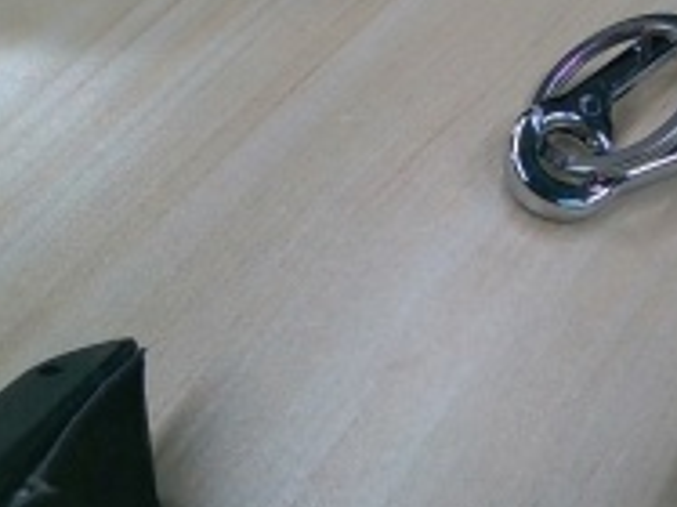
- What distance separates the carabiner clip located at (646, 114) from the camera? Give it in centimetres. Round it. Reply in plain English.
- Along the camera's viewing axis, the carabiner clip located at (646, 114) is 13 cm out.
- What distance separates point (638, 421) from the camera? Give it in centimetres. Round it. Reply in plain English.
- Along the camera's viewing axis, point (638, 421) is 10 cm out.
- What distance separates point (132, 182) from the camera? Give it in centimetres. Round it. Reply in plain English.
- Along the camera's viewing axis, point (132, 182) is 13 cm out.
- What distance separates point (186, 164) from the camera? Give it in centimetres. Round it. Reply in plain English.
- Along the camera's viewing axis, point (186, 164) is 13 cm out.
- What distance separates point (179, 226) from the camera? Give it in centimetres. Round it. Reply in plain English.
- Along the camera's viewing axis, point (179, 226) is 12 cm out.
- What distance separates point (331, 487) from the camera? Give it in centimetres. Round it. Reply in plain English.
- Along the camera's viewing axis, point (331, 487) is 10 cm out.
